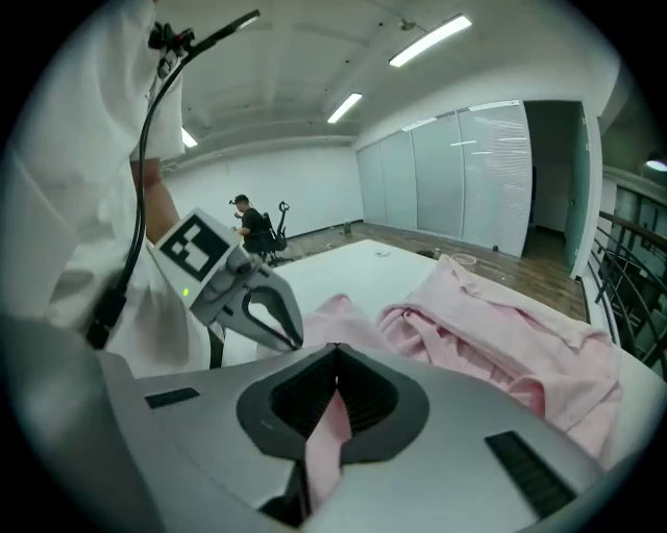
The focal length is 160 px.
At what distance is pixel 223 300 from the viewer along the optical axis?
0.484 ft

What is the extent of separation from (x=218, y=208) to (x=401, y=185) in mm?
4606

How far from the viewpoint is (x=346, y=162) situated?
403.8 cm

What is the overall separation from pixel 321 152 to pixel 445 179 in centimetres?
324.9

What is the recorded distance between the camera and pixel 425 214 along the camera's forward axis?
9.866 ft

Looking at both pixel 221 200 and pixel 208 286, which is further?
pixel 221 200

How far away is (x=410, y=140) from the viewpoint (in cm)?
263.9

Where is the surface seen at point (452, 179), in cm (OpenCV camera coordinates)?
(208.5, -160.9, 228.3)

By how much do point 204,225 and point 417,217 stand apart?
3775mm

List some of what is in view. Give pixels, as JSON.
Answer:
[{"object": "person", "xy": [251, 224]}]

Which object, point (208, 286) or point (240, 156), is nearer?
point (208, 286)

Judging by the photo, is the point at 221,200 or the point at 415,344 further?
the point at 221,200

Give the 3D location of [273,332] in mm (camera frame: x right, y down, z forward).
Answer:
(-80, 81, 175)

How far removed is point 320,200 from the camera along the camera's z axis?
13.842 ft

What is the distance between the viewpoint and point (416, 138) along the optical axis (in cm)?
251.4

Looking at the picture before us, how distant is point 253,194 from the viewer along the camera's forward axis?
3.598 meters

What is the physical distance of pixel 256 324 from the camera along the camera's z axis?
0.166m

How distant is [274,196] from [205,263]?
14.583ft
